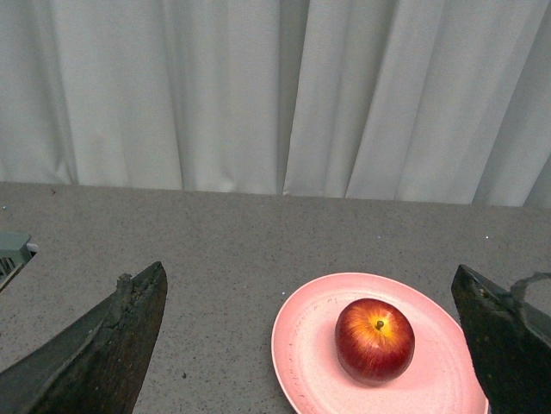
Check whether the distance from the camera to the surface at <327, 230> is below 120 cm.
yep
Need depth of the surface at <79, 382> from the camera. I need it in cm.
6.2 cm
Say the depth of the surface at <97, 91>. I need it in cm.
59.0 cm
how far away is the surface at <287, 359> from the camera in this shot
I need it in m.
0.377 m
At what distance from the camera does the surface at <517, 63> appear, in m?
0.563 m
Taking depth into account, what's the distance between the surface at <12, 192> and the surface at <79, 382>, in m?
0.757 m
